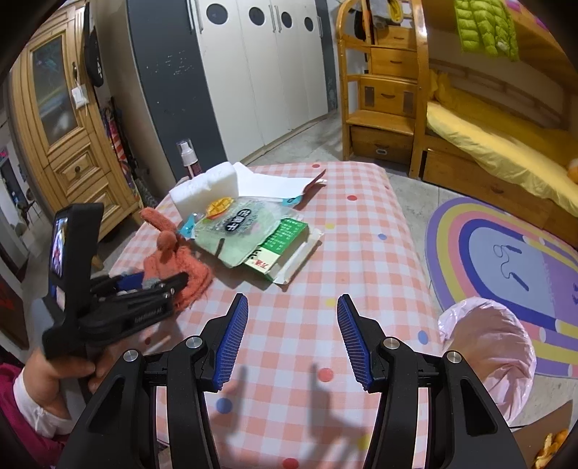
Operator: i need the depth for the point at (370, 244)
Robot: About 25.2 centimeters.
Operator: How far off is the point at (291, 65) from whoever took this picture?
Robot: Looks like 140.4 centimeters.
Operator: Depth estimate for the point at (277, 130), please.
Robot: The point at (277, 130) sits about 161.0 centimeters away.
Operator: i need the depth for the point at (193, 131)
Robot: 100.7 centimeters from the camera.
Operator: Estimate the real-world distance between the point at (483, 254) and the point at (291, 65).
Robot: 187.8 centimeters or so.
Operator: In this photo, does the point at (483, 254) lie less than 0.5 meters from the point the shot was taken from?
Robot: No
